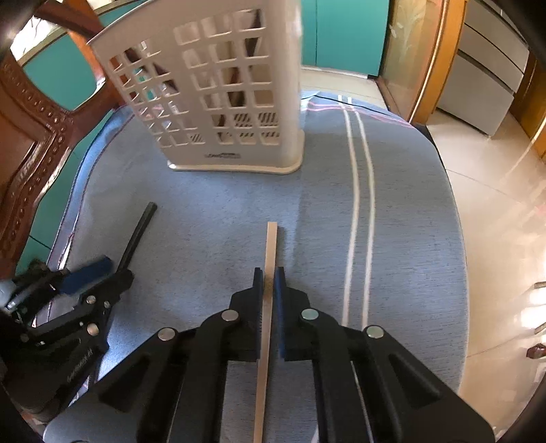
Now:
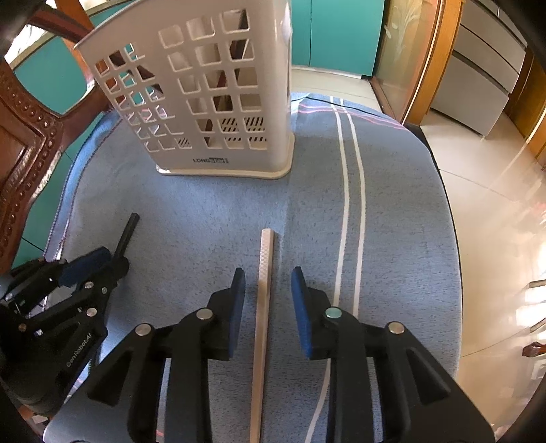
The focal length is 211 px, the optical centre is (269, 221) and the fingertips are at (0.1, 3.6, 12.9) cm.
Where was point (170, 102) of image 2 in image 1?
[184, 97]
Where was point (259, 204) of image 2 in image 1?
[270, 198]
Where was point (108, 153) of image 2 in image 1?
[118, 149]
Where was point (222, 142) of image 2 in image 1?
[234, 137]
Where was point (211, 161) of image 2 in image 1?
[223, 156]
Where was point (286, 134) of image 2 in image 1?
[297, 130]
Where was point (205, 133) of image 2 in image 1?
[218, 129]
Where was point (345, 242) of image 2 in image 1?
[355, 235]
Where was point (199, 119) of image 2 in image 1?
[213, 114]
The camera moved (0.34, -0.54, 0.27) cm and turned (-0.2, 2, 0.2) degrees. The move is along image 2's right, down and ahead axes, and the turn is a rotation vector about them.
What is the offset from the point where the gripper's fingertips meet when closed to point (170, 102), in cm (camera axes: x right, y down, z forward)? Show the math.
Same point in image 1: (184, 97)
Lens distortion: too large to triangulate
Depth ≈ 10.9 cm
Right of the camera ≈ -6.4 cm
Down from the camera ≈ -7.7 cm
Offset = (right, down, depth) - fingertips = (-6.4, -7.7, 10.9) - (0.1, 3.6, 12.9) = (-6.5, -11.3, -2.0) cm
Is that point where the fingertips would close? no
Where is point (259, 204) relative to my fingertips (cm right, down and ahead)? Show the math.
Same point in image 1: (270, 198)
Lens distortion: small
Corrected for the turn = (270, 198) rotated by (0.2, -2, -0.2) degrees = (263, 197)
Disparity in y = 197 - 204 = -7 px, too small to triangulate
Depth ≈ 15.6 cm
Right of the camera = (x - centre x) × depth / focal length = (259 - 269) × 15.6 / 211 = -0.7 cm
Down from the camera = (y - centre y) × depth / focal length = (204 - 221) × 15.6 / 211 = -1.3 cm
Offset = (right, down, depth) - fingertips = (-0.7, -1.3, 15.6) - (0.1, 3.6, 12.9) = (-0.8, -4.9, 2.7) cm
Is that point where the fingertips would close? no
